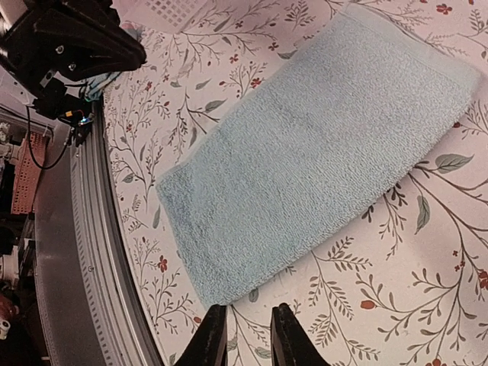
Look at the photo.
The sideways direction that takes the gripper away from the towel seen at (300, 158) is left.
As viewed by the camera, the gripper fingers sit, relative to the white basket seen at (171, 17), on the right.
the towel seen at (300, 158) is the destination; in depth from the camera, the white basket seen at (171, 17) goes closer
